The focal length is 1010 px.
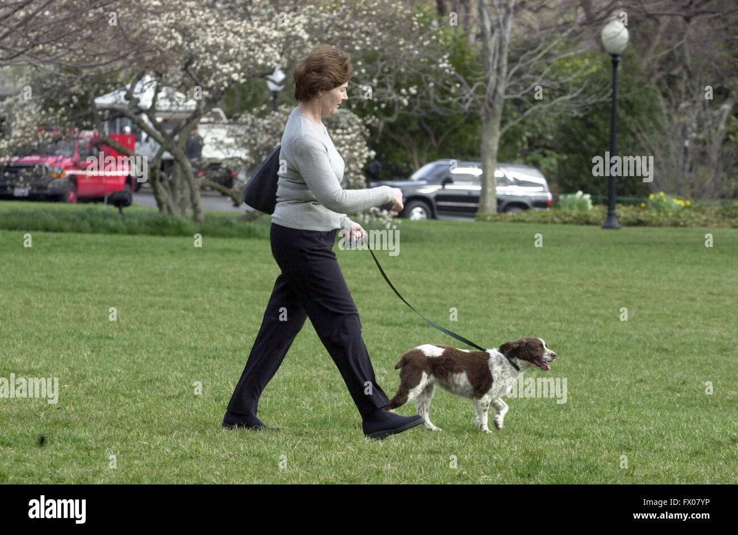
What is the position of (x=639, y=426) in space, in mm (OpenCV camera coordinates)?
(1658, 973, 6184)

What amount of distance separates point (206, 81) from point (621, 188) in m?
18.3

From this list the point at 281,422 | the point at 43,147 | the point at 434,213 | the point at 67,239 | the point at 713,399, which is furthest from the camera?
the point at 434,213

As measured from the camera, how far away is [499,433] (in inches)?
234

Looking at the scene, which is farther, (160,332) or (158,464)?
(160,332)

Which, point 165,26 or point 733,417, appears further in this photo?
point 165,26

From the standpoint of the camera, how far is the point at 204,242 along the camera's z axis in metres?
18.3

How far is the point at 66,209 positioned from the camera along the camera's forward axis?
24.0 meters

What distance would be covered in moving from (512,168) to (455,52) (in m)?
4.89

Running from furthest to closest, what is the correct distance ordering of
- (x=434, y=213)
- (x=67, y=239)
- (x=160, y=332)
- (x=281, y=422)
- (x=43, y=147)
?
(x=434, y=213) > (x=43, y=147) > (x=67, y=239) > (x=160, y=332) > (x=281, y=422)

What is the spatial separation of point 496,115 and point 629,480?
25.5 meters

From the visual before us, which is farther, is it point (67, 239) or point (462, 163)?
point (462, 163)

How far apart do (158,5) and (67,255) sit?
16.8 feet

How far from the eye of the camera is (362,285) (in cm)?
1376

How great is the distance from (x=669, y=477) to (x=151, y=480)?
2.48 metres

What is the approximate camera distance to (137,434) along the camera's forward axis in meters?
5.55

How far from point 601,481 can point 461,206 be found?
26.7 metres

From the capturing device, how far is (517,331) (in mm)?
10211

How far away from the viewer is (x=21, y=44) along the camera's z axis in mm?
14953

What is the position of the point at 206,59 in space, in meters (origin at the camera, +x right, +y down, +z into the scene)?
(-3.12, -4.00, 19.39)

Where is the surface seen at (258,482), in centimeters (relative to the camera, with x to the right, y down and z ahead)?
(-51, 99, 464)

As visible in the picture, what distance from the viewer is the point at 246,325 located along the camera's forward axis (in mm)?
10109

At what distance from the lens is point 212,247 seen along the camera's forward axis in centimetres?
1756
